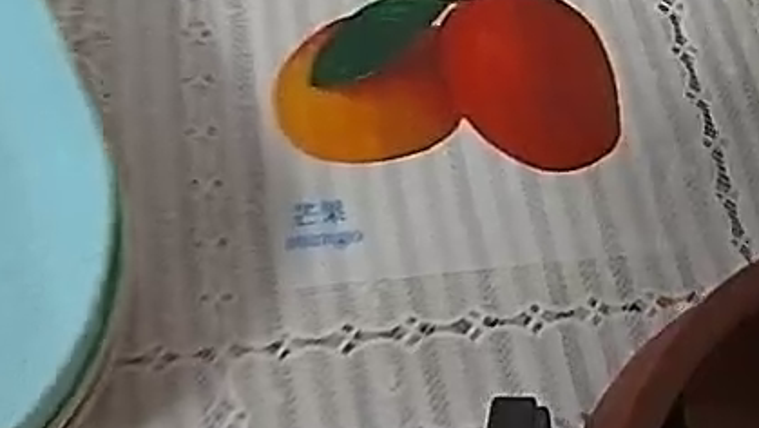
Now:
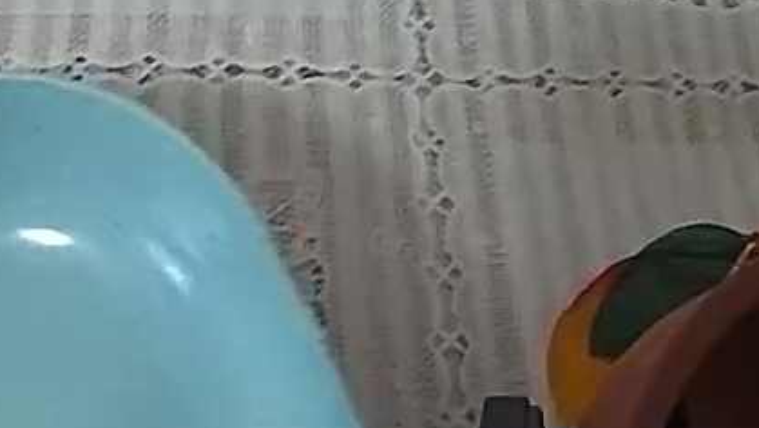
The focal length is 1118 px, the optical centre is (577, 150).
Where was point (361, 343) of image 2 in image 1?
[131, 84]
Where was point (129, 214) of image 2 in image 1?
out of view
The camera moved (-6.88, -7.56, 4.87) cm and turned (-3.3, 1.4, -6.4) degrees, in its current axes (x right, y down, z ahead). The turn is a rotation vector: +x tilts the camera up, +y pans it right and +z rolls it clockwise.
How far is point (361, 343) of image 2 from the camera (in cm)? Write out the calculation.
In image 1: (131, 84)
Lens distortion: too large to triangulate
Depth: about 19.4 cm
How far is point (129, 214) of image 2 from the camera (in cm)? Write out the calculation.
In image 1: out of view, so can't triangulate
Depth: about 16.0 cm
